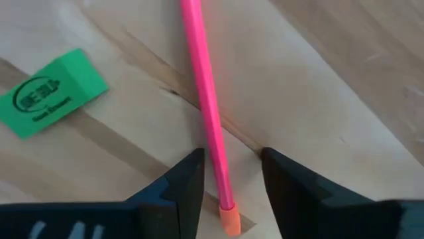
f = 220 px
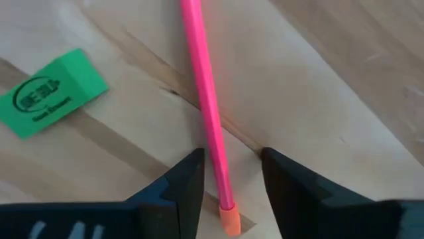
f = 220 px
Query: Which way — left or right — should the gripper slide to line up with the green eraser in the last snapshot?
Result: left
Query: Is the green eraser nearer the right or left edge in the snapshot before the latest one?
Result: left
